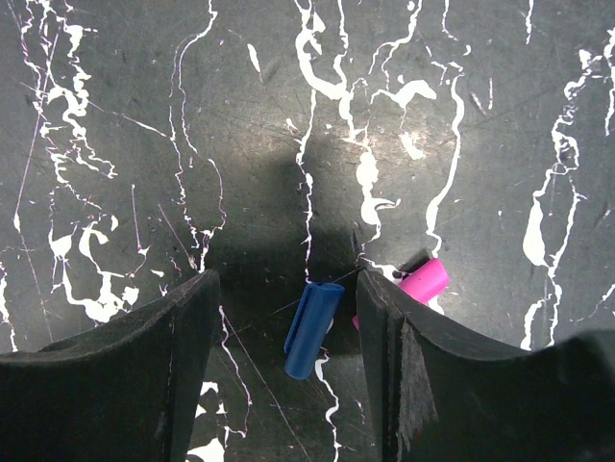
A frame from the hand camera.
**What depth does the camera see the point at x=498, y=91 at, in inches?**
5.7 inches.

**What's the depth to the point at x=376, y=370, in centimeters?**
11.4 centimeters.

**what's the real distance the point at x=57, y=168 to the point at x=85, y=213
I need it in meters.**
0.020 meters.

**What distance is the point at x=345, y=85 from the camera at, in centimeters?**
14.4 centimeters.

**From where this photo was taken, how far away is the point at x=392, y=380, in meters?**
0.096 meters.

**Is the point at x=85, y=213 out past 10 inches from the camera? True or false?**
False.

